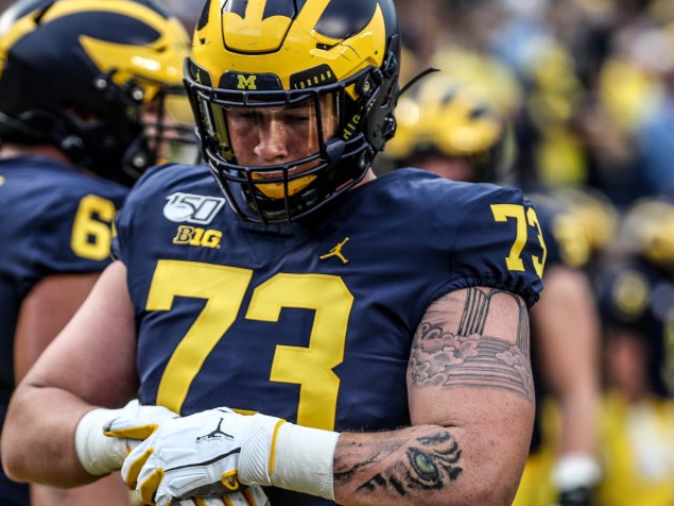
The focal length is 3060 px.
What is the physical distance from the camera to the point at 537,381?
1225cm

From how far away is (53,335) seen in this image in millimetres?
6963

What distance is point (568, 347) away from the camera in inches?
436

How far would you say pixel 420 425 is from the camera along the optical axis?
543 centimetres

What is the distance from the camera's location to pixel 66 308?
7034 millimetres

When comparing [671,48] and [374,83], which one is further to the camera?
[671,48]

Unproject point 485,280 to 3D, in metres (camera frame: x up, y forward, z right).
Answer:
(-0.05, 5.62, 0.27)

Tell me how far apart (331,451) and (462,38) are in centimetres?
2321

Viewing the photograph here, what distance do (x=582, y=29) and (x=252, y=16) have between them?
78.7 ft

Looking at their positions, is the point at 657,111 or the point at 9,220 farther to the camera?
the point at 657,111

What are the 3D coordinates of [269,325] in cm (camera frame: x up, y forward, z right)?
(-14, 574, -13)

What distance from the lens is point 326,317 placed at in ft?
18.6

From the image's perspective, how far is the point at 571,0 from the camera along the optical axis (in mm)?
31314

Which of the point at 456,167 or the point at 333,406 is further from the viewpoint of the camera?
the point at 456,167

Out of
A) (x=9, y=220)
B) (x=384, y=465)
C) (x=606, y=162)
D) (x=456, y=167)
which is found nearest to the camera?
(x=384, y=465)

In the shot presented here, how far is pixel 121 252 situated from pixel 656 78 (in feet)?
74.6

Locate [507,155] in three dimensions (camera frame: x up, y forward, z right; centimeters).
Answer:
(41, 1280, 72)

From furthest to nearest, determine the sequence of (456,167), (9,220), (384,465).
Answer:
1. (456,167)
2. (9,220)
3. (384,465)

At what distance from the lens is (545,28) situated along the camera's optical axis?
1168 inches

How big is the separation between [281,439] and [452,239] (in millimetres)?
542

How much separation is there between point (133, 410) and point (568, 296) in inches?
213

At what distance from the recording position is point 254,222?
606 centimetres

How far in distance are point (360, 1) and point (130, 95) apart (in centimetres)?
177
